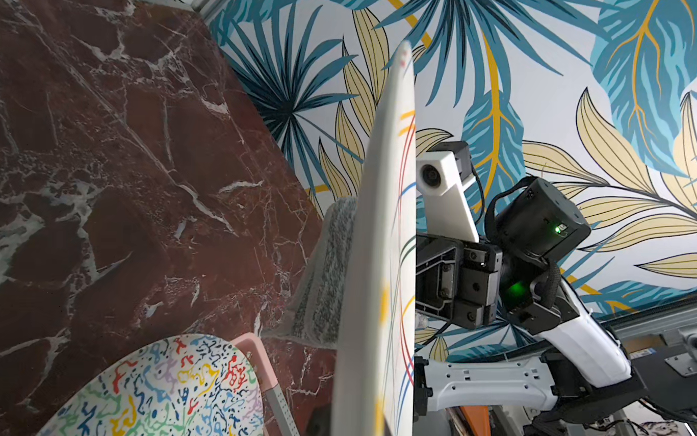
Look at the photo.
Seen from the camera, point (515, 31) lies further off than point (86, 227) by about 262 millimetres.
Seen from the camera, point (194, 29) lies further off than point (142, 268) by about 288 millimetres.
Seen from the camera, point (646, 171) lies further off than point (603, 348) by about 207 millimetres.
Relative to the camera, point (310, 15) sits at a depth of 717 millimetres.
